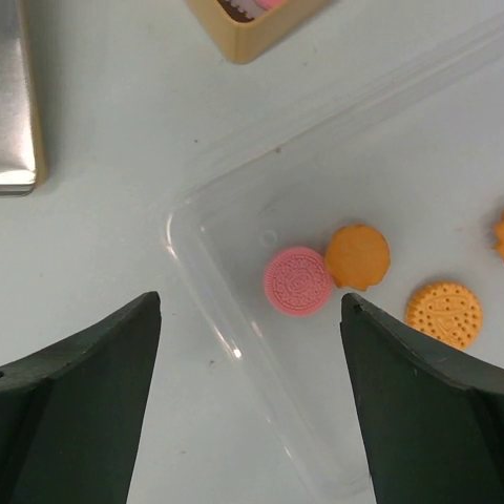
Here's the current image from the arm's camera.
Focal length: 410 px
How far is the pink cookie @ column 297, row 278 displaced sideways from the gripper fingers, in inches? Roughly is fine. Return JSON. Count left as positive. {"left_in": -1}
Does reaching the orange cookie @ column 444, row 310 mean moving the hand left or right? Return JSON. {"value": "right"}
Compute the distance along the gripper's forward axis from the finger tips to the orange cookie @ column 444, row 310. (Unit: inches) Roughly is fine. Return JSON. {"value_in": 2}
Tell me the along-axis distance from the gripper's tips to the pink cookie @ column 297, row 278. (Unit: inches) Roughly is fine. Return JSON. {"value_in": 3}
